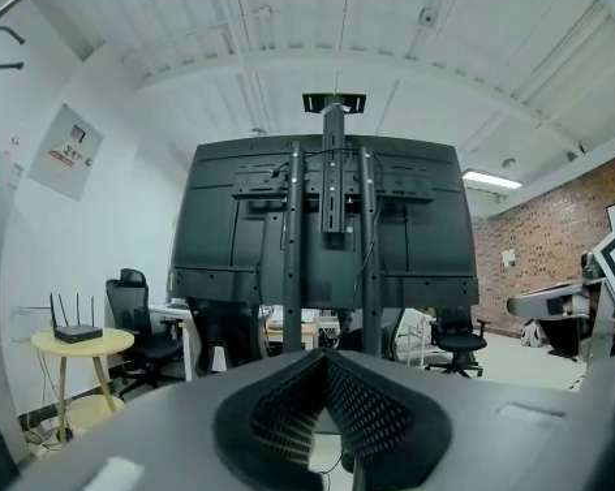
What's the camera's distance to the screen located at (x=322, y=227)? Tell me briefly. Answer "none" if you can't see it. From the viewpoint of this photo, the screen located at (x=322, y=227) is 559 mm away.
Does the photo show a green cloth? Nope.
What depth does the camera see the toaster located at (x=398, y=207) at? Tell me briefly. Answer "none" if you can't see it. none
